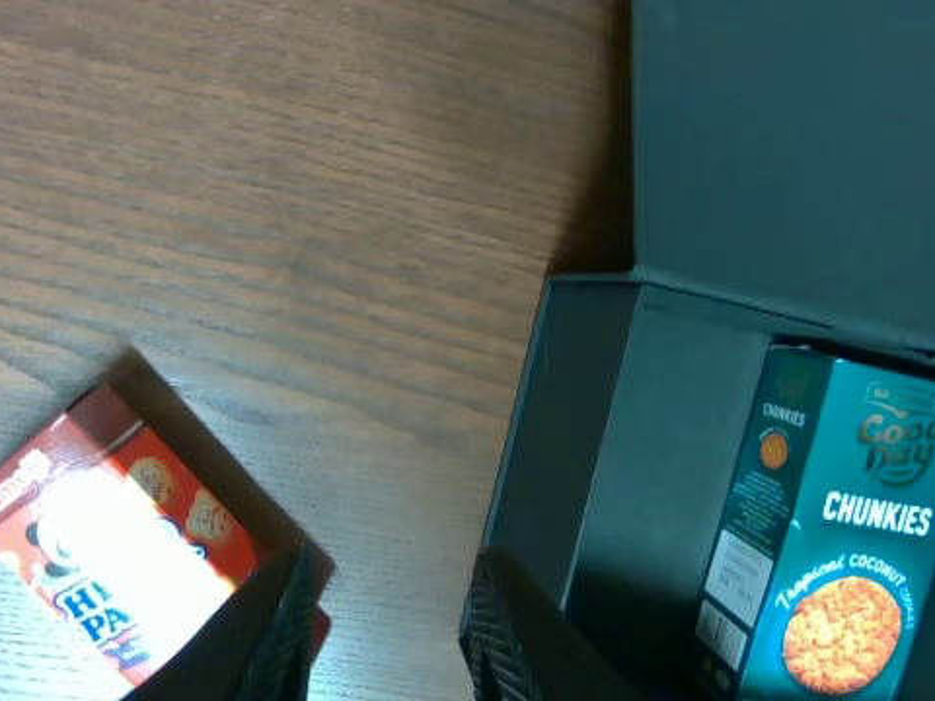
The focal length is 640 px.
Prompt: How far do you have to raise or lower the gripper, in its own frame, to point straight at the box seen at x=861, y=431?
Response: 76 millimetres down.

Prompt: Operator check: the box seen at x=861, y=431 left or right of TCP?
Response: right

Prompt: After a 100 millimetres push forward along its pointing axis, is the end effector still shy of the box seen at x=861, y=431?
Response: Yes.

